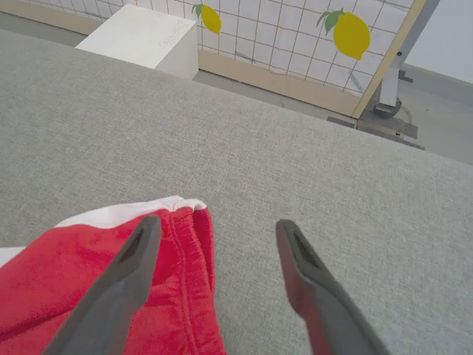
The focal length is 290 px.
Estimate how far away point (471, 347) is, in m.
0.168
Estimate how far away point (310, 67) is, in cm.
64.3
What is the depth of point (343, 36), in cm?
56.1
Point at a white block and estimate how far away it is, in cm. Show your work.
Position in the image: (146, 38)
Edge pixels: (101, 25), (197, 52)
Apparent size = √((197 − 101)² + (52 − 25)²) = 100 px
Actual size ≈ 23.5 cm
Depth = focal length × actual size ÷ apparent size = 290 × 23.5 ÷ 100 = 68.2 cm
